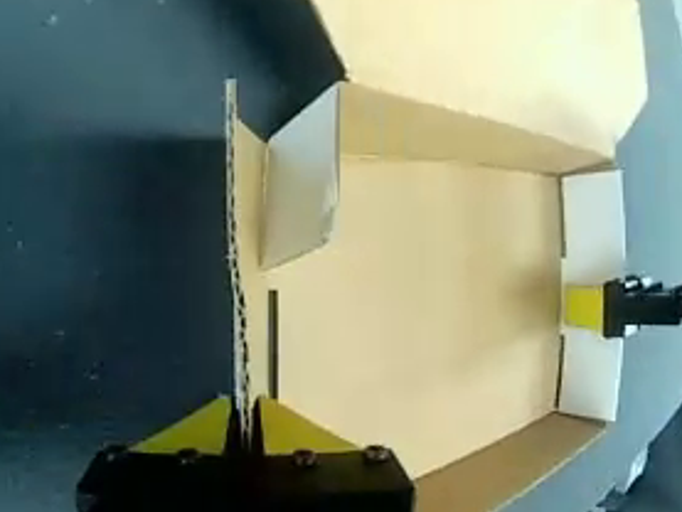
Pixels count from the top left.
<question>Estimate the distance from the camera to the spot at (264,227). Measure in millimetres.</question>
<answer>153</answer>
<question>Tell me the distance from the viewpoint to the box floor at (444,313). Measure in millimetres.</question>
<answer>219</answer>
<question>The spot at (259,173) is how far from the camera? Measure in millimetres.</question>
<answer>155</answer>
